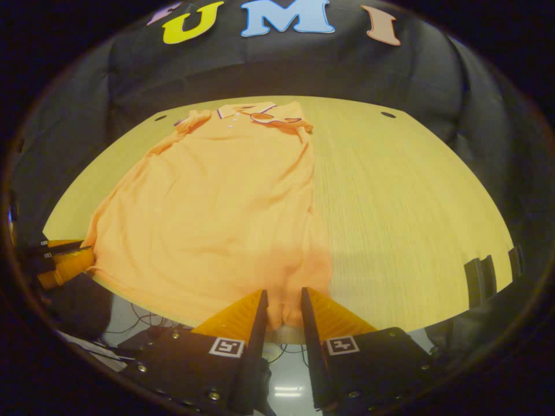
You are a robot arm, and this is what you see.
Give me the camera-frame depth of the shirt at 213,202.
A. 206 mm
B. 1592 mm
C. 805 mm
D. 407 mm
A. 206 mm
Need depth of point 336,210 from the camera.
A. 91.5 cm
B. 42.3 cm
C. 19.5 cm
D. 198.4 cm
C. 19.5 cm
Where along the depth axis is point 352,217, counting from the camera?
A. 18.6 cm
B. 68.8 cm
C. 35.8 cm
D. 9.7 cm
A. 18.6 cm
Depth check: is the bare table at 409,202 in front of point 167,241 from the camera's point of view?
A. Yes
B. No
B. No
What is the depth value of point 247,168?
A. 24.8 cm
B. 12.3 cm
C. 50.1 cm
A. 24.8 cm
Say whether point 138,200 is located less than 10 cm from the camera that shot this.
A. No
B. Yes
A. No
